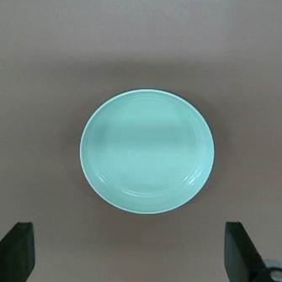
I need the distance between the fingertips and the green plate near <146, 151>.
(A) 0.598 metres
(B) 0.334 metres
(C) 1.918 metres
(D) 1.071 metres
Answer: B
